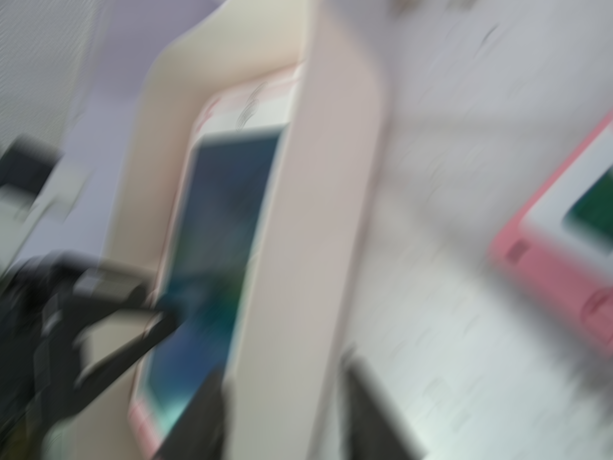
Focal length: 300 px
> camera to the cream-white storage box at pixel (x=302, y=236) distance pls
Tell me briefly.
Around 5.0 inches.
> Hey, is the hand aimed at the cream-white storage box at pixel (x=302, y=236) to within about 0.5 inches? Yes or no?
no
